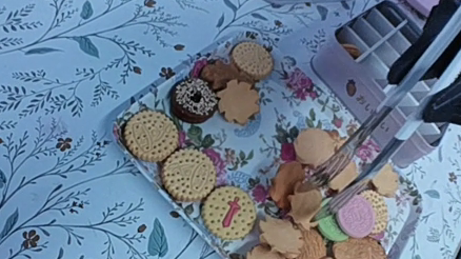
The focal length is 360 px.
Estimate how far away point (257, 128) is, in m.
0.36
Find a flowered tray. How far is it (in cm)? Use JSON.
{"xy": [247, 155], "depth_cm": 34.1}
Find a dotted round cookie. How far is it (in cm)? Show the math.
Pixel: (188, 172)
Opposite edges: (162, 175), (215, 175)
Apparent span = 215 - 162 = 53 px
True span ≈ 4.6 cm
Depth = focal length * true span / apparent span = 360 * 4.6 / 53 = 31.2 cm
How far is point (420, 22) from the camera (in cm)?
55.3
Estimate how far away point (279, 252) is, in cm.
28.2
